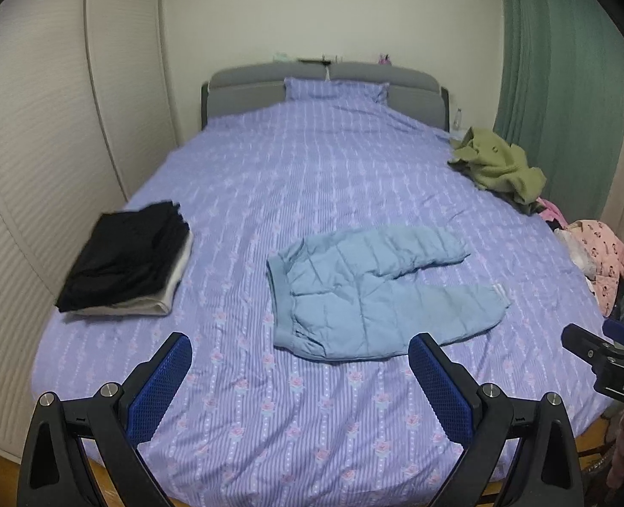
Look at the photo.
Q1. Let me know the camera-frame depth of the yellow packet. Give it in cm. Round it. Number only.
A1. Can't see any yellow packet

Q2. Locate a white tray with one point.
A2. Not in view

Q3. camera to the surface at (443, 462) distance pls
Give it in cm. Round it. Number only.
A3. 28

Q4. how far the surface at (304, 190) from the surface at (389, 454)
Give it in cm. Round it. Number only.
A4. 72

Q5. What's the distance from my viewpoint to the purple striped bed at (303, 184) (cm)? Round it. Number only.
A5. 82

